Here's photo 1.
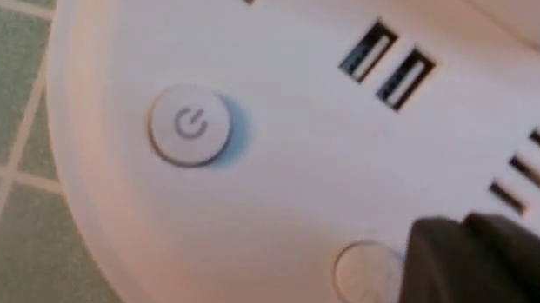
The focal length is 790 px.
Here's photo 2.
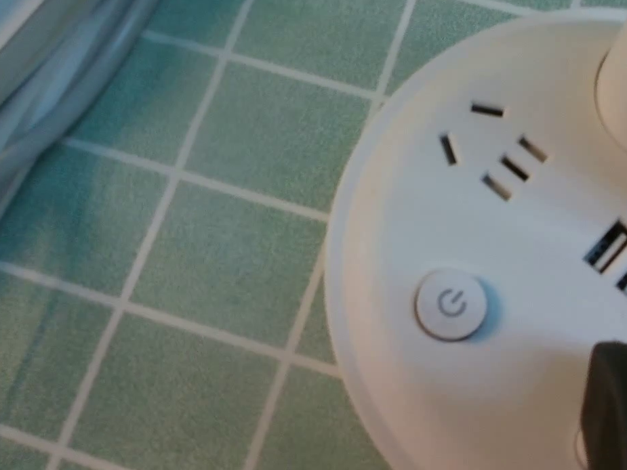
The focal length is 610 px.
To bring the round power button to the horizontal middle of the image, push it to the left.
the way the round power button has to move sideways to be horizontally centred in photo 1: right.
